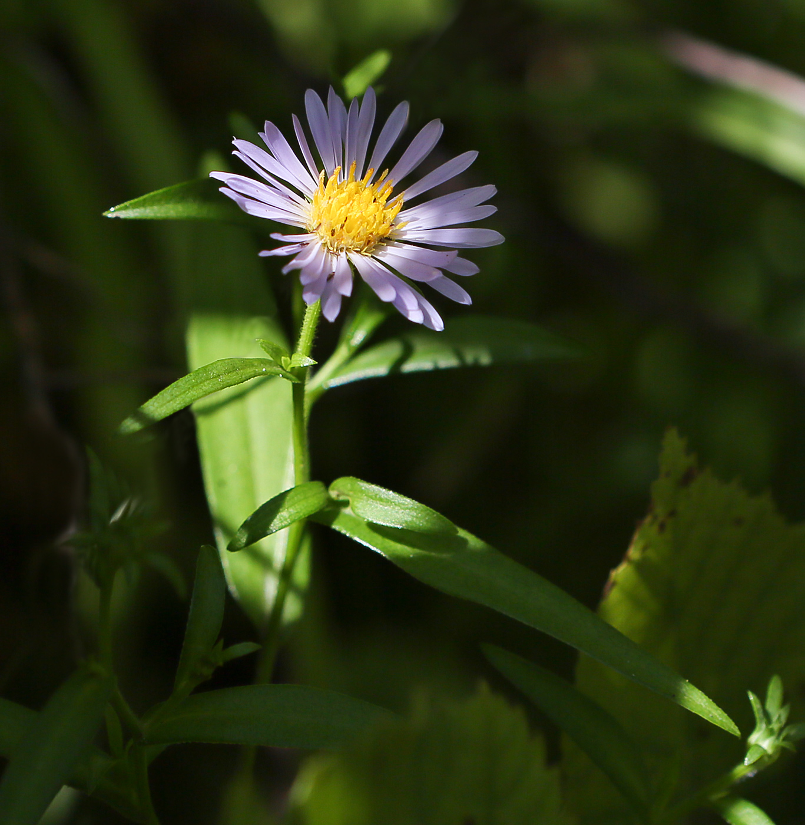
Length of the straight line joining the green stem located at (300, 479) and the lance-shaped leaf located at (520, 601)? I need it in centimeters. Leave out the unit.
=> 2.4
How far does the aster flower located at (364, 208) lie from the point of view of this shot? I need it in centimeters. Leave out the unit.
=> 12.9
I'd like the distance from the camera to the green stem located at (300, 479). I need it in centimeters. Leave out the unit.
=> 11.9
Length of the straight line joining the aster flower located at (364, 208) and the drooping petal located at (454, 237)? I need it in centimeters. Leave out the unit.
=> 1.1
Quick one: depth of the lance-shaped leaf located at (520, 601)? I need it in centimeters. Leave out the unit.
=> 11.2
